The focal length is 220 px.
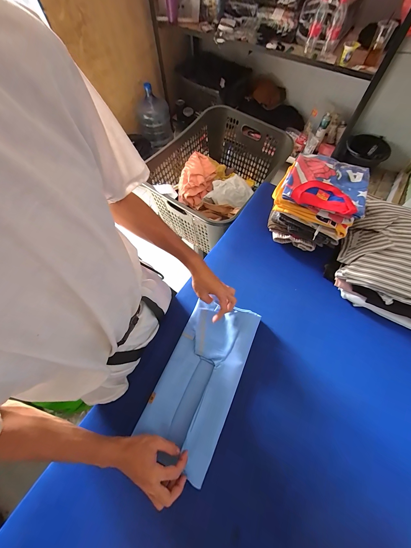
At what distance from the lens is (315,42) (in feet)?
3.926

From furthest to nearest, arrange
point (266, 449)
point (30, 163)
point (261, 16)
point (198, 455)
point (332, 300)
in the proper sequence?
point (261, 16)
point (332, 300)
point (266, 449)
point (198, 455)
point (30, 163)

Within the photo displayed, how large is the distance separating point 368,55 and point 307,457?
71.04 inches

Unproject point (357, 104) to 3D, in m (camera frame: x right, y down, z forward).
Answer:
(1.058, -1.181, 1.516)

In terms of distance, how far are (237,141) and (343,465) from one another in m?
1.223

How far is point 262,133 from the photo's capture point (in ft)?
3.148

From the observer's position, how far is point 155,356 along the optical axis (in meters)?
0.611

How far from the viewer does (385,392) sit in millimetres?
549

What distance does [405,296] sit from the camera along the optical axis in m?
0.505

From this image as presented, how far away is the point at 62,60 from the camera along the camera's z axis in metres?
0.185

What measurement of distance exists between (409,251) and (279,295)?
317 millimetres

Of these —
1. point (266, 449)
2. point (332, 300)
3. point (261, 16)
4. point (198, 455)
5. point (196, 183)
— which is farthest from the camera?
point (261, 16)

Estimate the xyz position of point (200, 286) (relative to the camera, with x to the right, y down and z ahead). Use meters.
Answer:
(-0.011, 0.029, 0.496)

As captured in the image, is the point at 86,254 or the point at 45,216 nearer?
the point at 45,216

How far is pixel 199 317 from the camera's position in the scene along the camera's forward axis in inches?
21.86

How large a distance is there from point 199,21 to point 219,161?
1101mm

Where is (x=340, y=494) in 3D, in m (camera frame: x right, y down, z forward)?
(0.294, 0.481, 0.475)

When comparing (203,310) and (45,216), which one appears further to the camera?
(203,310)

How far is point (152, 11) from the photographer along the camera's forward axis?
145.1cm

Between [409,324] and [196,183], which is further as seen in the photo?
[196,183]

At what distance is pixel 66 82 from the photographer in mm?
190

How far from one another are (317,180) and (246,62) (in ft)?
6.041

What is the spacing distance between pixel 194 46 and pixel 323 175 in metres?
2.057
